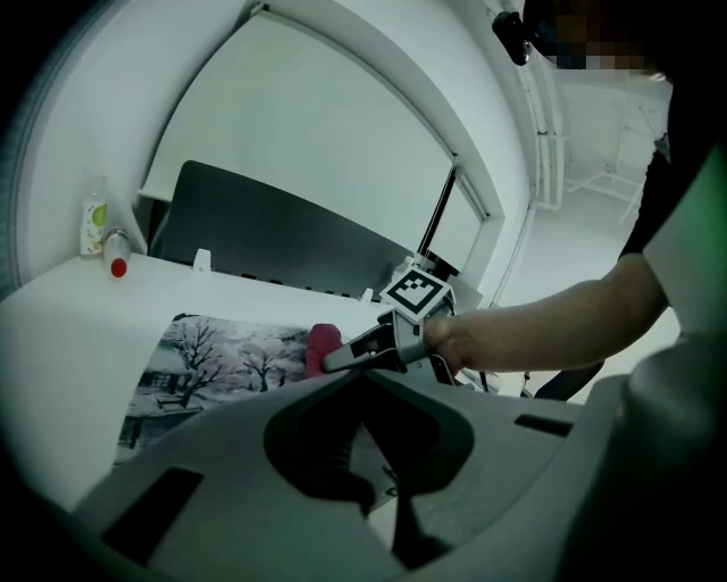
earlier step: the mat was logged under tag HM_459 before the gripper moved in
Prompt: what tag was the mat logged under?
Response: HM_459

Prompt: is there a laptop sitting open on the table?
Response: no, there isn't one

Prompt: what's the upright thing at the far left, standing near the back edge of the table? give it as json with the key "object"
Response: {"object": "bottle"}

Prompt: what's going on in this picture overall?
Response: a fisheye view shows a person's arm working a gripper with a black-and-white square marker on it, next to a soft-looking reddish item on a white table. there's a mat with a wintry tree scene, a couple of containers and a dark panel along the back. the room has pale walls and pipes up near the ceiling.

Prompt: Which lies at the greater depth: the point at (327, 179) or the point at (207, 308)? Use a full sentence.
Response: Between the point at (327, 179) and the point at (207, 308), the object deeper in the scene is the point at (327, 179).

